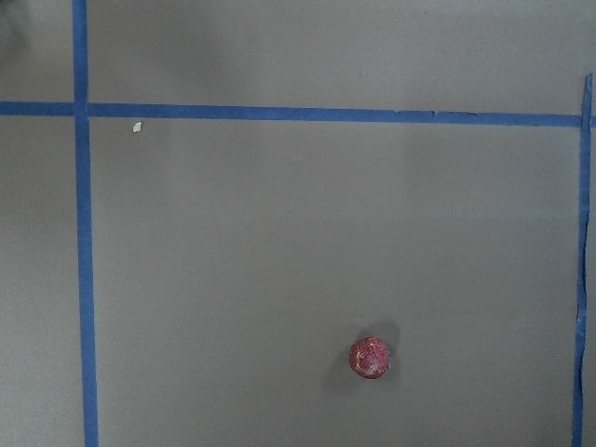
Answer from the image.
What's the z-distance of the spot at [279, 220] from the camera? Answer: Around 13.0 in.
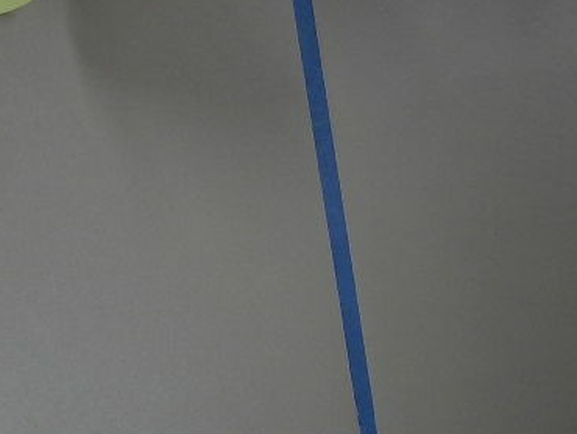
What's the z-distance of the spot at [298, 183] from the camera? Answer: Around 15.0 in.
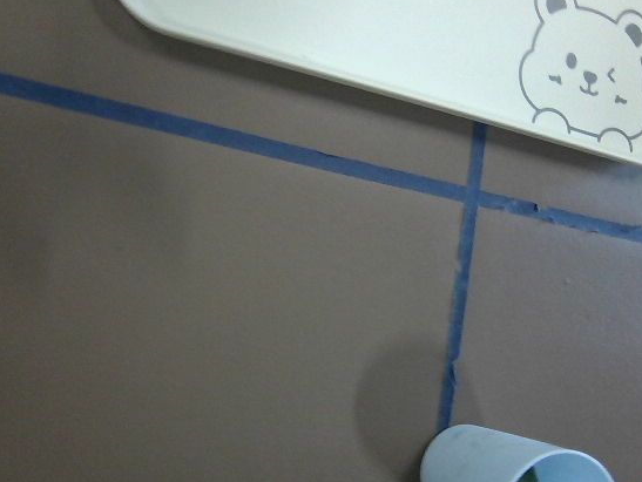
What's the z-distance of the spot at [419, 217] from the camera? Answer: Around 12.9 in.
